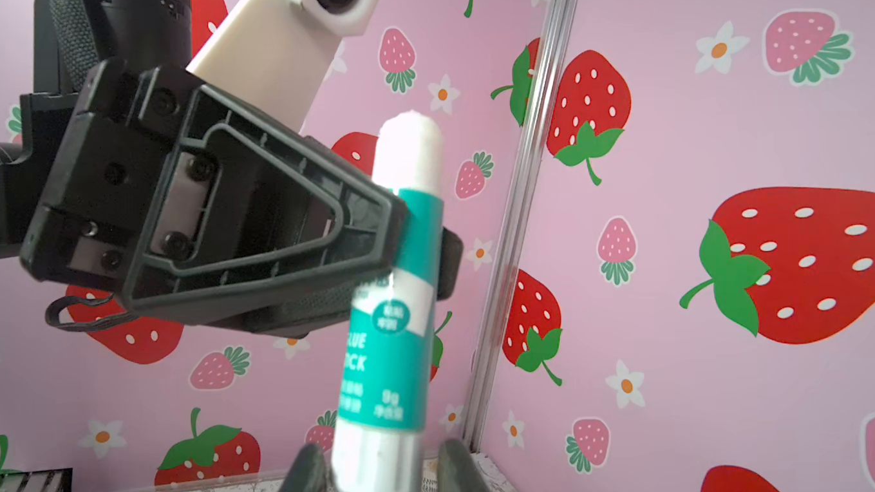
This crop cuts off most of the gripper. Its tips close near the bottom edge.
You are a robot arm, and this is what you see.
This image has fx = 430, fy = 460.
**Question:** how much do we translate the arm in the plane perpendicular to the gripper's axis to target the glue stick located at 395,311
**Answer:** 3 millimeters to the right; 26 millimeters up.

